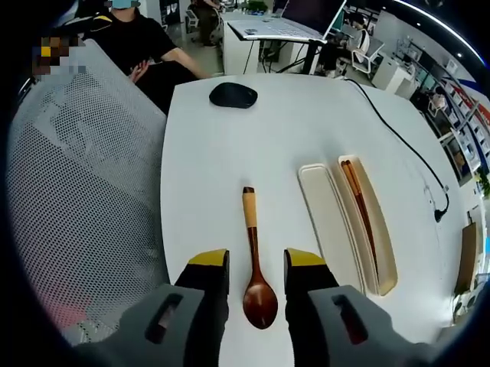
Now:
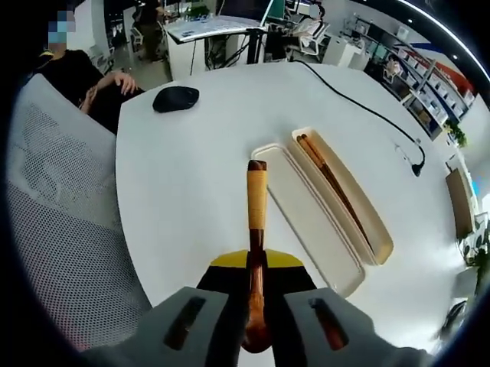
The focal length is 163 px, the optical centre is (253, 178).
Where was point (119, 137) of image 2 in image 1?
[169, 118]
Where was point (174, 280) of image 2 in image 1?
hidden
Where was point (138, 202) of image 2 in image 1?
[183, 187]
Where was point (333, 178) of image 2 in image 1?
[364, 208]
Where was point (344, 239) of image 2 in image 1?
[358, 265]
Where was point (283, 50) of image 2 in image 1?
[335, 62]
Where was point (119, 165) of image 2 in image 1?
[168, 147]
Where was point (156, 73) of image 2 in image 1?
[208, 59]
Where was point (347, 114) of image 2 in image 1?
[389, 146]
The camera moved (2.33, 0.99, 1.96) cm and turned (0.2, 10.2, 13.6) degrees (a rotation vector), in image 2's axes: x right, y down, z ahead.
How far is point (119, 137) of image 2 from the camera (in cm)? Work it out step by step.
Match in image 1: (169, 118)
Lens distortion: too large to triangulate
Estimated depth ≈ 23.0 cm
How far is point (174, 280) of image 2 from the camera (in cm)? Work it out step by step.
Match in image 1: hidden, so can't triangulate
Estimated depth ≈ 14.1 cm
